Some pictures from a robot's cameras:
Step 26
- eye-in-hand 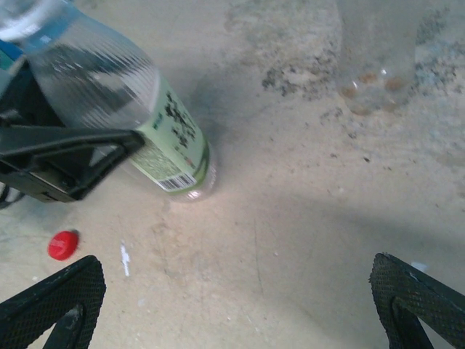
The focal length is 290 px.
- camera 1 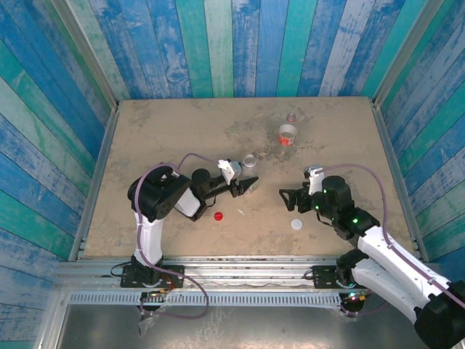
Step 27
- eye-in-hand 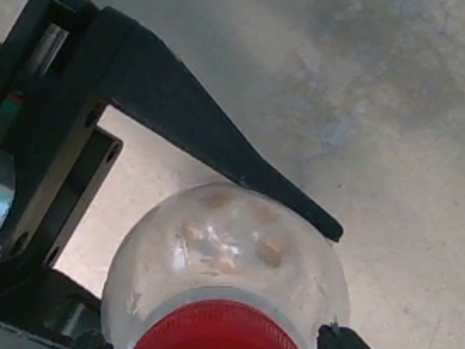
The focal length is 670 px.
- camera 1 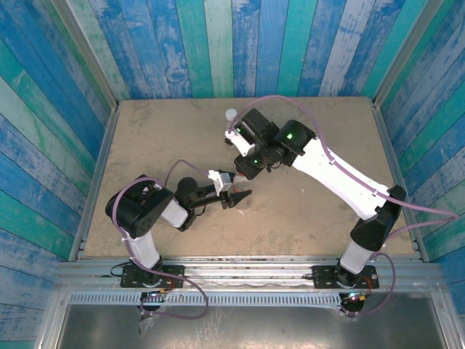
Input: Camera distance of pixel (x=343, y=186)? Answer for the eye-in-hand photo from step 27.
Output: Pixel (x=343, y=186) appears at a camera distance of 33.9 cm.
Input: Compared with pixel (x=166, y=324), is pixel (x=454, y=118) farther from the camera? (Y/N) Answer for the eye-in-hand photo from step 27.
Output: Y
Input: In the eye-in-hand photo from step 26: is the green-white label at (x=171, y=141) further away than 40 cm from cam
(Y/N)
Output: N
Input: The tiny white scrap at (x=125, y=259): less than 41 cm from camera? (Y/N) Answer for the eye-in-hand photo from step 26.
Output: Y
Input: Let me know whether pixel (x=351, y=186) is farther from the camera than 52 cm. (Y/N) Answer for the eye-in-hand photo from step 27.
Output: N
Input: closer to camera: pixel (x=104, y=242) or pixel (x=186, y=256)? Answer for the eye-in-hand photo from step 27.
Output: Looking at pixel (x=104, y=242) and pixel (x=186, y=256), the camera sits closer to pixel (x=186, y=256).
